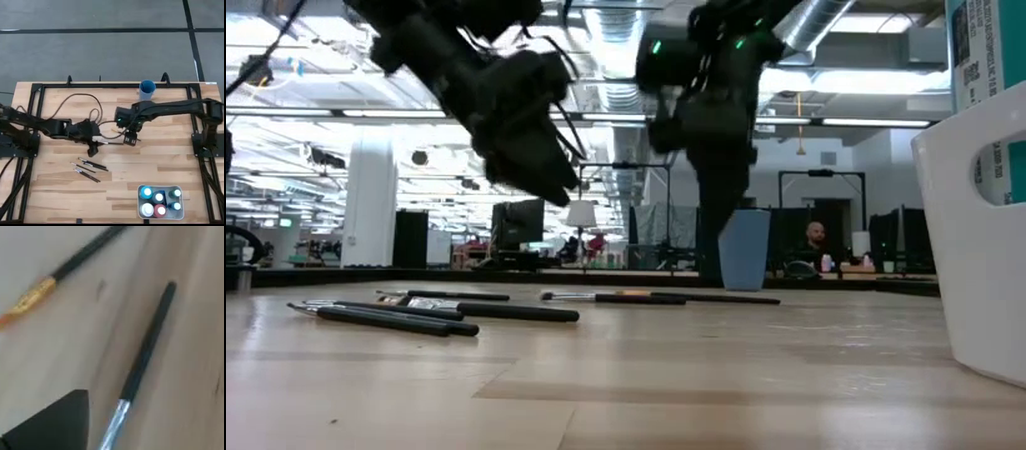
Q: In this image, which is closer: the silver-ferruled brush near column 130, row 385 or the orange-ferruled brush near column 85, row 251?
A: the silver-ferruled brush
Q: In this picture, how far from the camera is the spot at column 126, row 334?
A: roughly 22.3 cm
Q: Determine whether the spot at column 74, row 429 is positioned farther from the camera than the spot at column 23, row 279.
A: no
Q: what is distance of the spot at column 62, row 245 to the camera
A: roughly 24.5 cm
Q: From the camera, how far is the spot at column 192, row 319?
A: roughly 23.1 cm
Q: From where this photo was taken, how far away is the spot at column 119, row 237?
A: roughly 25.2 cm
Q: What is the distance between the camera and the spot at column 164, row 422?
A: roughly 20.4 cm
